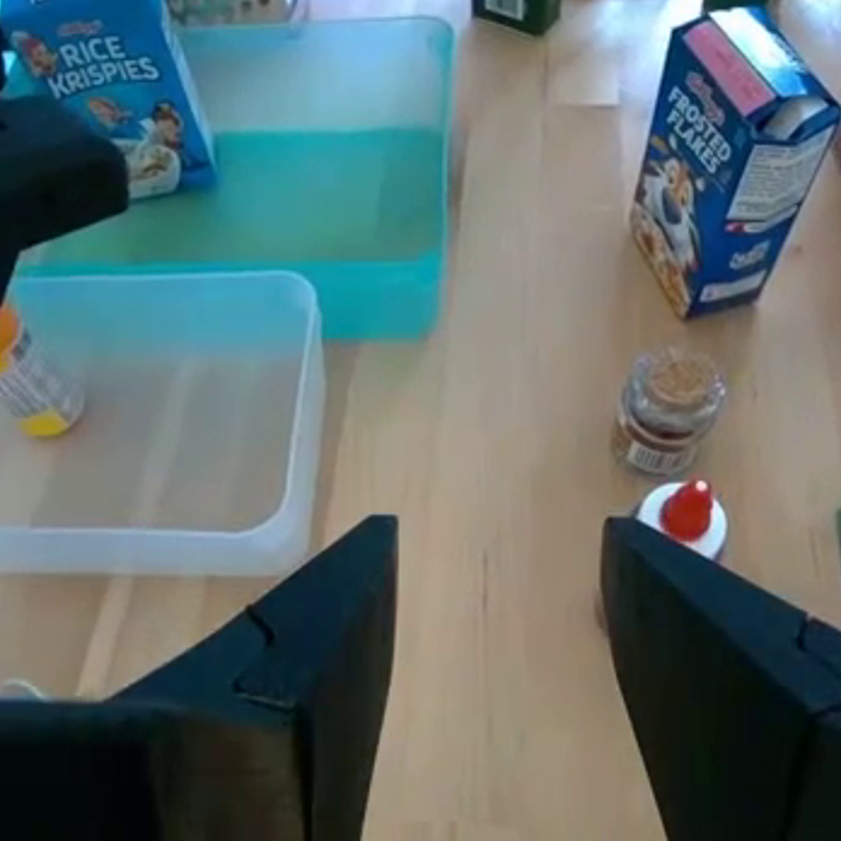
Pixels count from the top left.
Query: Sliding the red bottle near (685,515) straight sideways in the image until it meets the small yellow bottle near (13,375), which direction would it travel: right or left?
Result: left
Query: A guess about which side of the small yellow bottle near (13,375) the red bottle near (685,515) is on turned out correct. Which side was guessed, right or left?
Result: right
